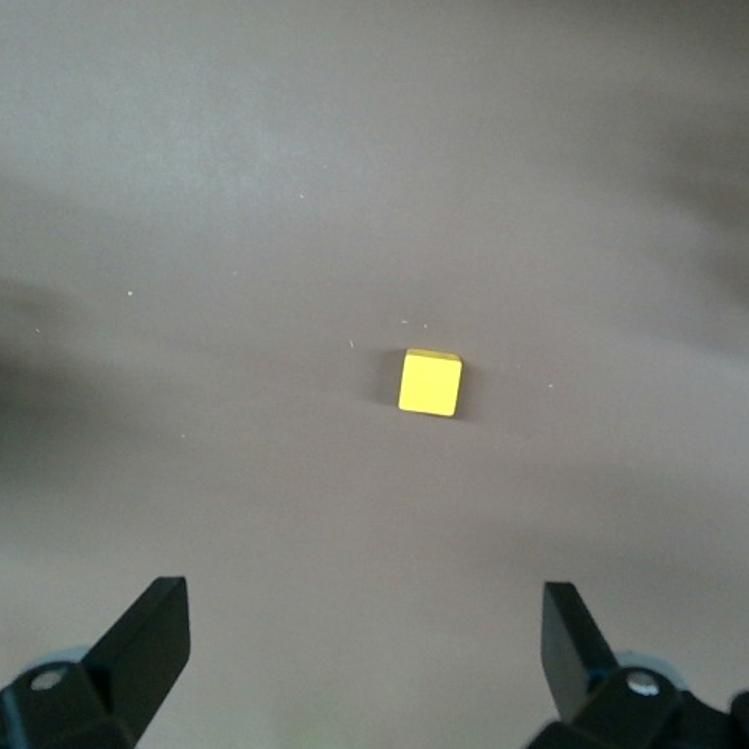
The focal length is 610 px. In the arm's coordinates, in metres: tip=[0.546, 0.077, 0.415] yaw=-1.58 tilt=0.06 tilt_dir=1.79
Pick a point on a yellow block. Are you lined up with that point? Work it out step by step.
Yellow block: at (429, 383)
Going straight down, the gripper lands at: (420, 390)
Gap right in the picture ≈ 0.009 m
Gap up in the picture ≈ 0.006 m
Picture right, in the arm's axes = (cos(yaw), sin(yaw)) = (cos(-1.58), sin(-1.58)) = (-0.009, -1.000)
Picture up, in the arm's axes = (-sin(yaw), cos(yaw)) = (1.000, -0.009)
Move = gap right * picture right + gap up * picture up = 0.009 * (-0.009, -1.000) + 0.006 * (1.000, -0.009) = (0.006, -0.009) m
New position = tip + move = (0.546, 0.077) + (0.006, -0.009) = (0.552, 0.068) m
Distance to move = sqrt(0.006^2 + (-0.009)^2) = 0.011 m
Lined up (within 0.02 m)? 0.011 < 0.02, so yes
